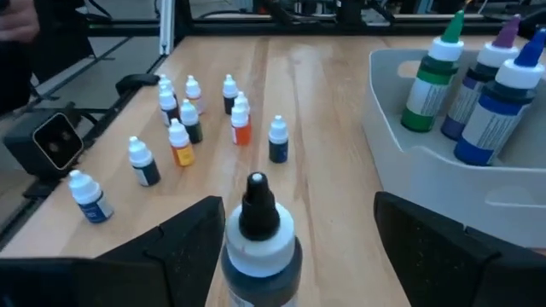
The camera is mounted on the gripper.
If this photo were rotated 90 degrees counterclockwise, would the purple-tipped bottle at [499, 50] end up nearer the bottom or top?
Top.
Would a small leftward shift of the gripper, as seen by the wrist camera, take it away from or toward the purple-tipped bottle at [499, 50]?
Away from.
